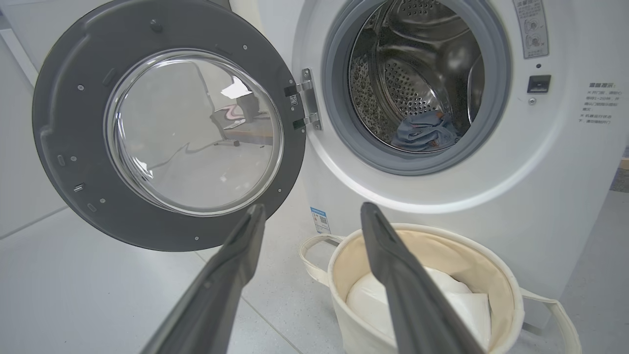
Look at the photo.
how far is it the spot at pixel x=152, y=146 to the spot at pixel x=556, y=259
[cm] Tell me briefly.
They're about 68.2cm apart.
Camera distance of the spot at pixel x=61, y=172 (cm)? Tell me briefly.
About 34.3cm from the camera.
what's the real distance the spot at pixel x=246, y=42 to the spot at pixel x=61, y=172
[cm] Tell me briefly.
Somewhere around 36.0cm.
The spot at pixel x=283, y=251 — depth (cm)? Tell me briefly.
Close to 85.2cm.
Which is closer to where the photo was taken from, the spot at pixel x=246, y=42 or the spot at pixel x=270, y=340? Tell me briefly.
The spot at pixel x=246, y=42, it seems.
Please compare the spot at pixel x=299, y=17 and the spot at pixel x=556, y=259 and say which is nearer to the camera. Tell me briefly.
The spot at pixel x=556, y=259 is closer to the camera.
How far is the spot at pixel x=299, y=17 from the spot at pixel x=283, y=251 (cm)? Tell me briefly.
69.5cm
